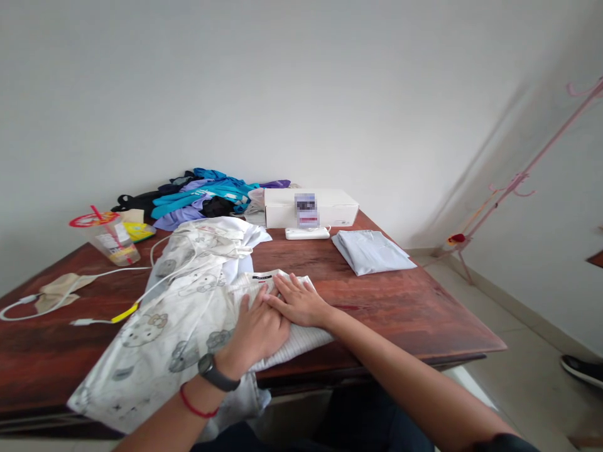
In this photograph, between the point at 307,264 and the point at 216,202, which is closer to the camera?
the point at 307,264

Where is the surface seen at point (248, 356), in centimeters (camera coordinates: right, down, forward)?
(-8.0, 25.6, 29.2)

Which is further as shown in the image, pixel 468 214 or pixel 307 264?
pixel 468 214

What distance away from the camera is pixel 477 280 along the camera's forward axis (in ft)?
4.862

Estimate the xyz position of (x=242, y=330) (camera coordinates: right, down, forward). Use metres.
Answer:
(-0.101, 0.233, 0.330)

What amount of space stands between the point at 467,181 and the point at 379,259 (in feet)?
3.994

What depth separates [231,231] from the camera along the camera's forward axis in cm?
60.5

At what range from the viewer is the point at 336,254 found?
1.980ft

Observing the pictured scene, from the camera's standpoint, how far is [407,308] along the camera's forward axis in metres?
0.443

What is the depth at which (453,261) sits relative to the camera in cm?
151.2

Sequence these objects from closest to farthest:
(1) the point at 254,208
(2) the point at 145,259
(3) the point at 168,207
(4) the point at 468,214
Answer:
(2) the point at 145,259
(3) the point at 168,207
(1) the point at 254,208
(4) the point at 468,214

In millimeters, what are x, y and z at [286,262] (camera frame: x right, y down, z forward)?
(-43, 137, 557)

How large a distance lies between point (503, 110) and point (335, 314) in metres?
1.466

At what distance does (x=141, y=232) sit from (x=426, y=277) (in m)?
0.880

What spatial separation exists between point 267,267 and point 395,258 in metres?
0.359

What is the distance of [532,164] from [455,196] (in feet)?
1.297

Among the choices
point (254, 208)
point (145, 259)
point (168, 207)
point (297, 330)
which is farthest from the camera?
point (254, 208)

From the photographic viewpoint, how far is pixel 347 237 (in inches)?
24.28

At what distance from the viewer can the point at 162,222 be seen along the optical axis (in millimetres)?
693

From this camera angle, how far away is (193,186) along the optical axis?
2.612ft

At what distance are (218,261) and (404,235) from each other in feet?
4.939

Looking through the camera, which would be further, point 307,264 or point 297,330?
point 307,264

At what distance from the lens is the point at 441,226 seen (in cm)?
153.1
